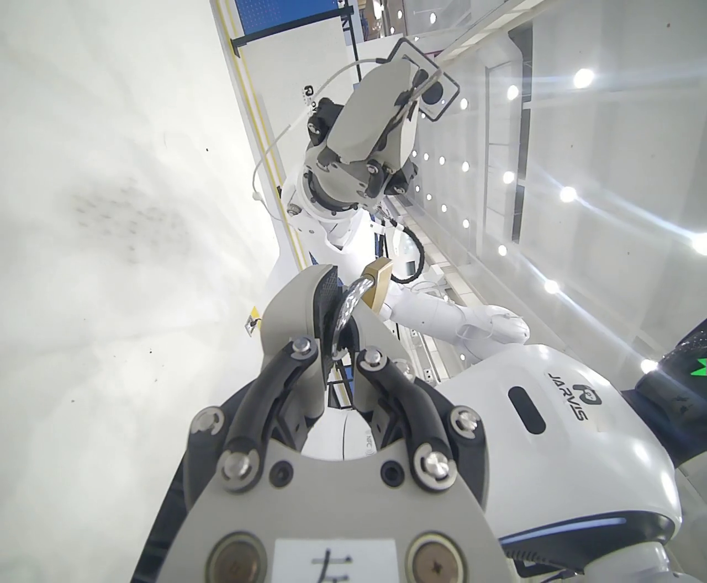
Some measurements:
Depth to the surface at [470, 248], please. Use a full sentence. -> The surface at [470, 248] is at a depth of 8.31 meters.
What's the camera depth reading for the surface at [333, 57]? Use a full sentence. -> Seen from the camera, the surface at [333, 57] lies at a depth of 2.43 meters.
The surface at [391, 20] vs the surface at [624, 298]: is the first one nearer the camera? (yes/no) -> No
